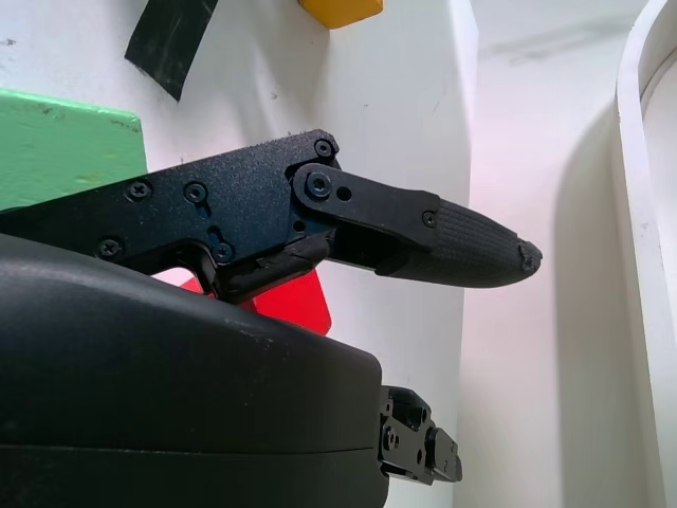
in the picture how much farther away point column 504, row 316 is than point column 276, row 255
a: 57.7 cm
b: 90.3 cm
a
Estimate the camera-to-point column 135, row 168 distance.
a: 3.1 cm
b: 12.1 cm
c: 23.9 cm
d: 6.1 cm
b
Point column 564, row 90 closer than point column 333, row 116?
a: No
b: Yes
a
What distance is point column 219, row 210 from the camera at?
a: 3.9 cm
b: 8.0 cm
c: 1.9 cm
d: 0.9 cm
b
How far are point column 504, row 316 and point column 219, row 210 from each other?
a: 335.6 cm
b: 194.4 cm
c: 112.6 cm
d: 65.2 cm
d
